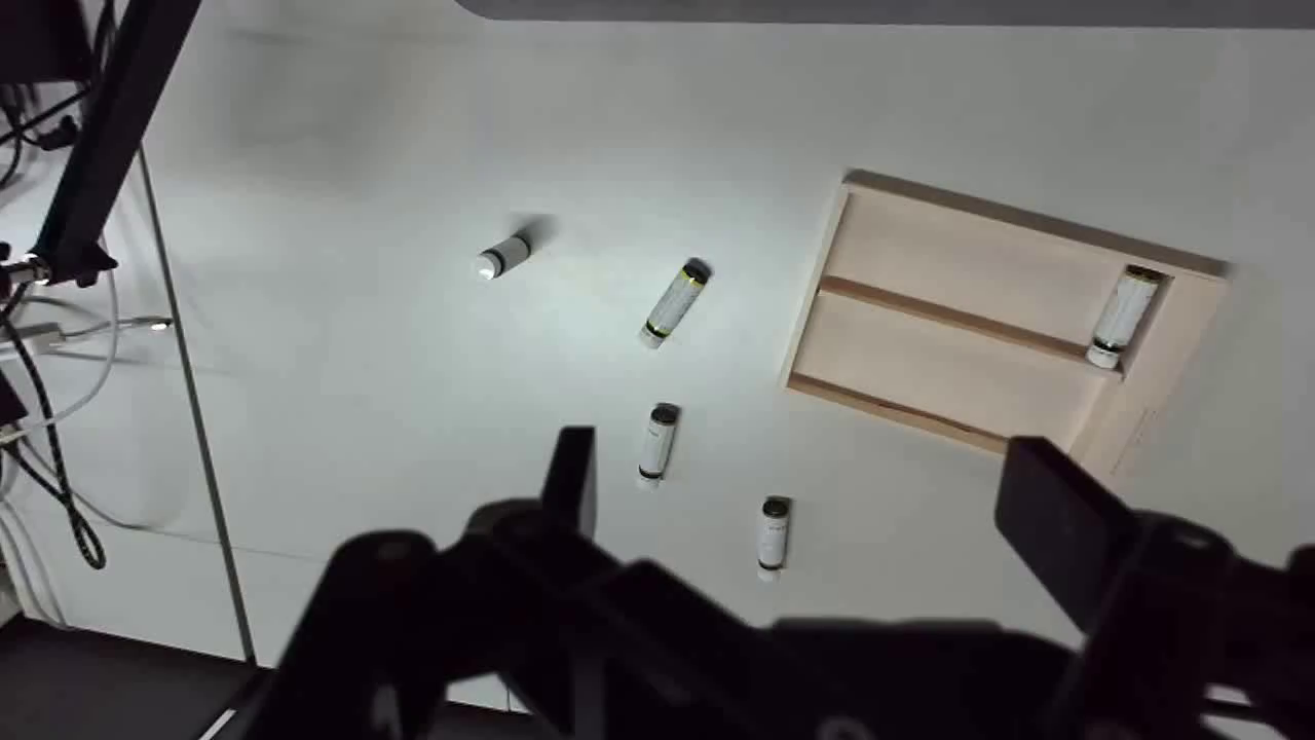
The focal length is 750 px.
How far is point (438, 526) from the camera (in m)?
0.805
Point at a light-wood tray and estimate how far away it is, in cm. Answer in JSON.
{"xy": [1156, 361], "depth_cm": 57.2}
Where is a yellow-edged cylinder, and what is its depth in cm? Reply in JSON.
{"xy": [674, 302], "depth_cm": 64.3}
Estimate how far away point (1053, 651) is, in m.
0.094
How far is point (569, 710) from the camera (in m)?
0.102
